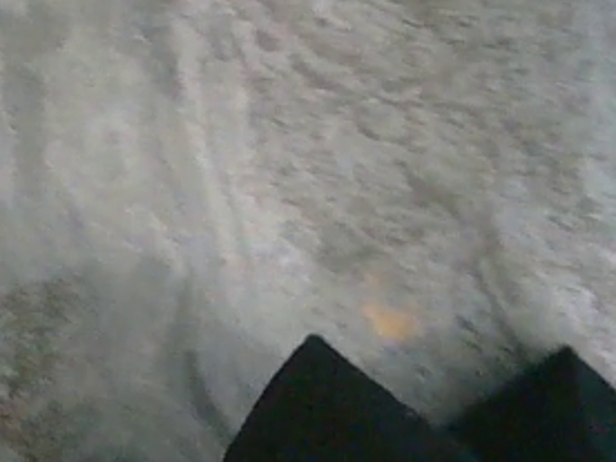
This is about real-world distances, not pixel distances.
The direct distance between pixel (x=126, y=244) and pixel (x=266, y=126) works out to 3 cm.
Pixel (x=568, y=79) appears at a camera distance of 15 cm.
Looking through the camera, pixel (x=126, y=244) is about 12 cm away.
